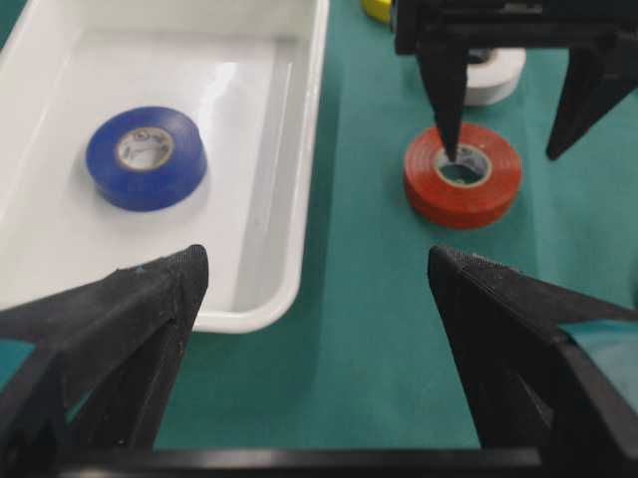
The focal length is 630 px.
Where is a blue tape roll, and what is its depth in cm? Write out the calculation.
Location: (145, 154)
Edge pixels: (92, 176), (202, 142)
Apparent size = sqrt((202 - 92)**2 + (176 - 142)**2) = 115 px
Real size ~ 7.2 cm
Distance = focal length * real size / apparent size = 630 * 7.2 / 115 = 39.4 cm
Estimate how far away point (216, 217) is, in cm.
40.7
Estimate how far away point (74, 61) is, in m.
0.490
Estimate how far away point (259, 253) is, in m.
0.391
